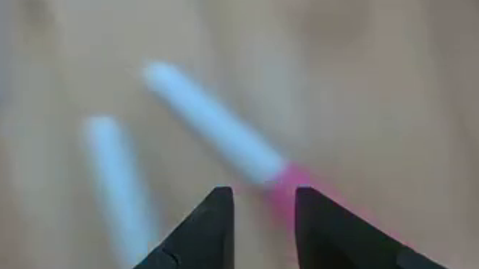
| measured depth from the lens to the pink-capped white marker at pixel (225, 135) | 6 in |
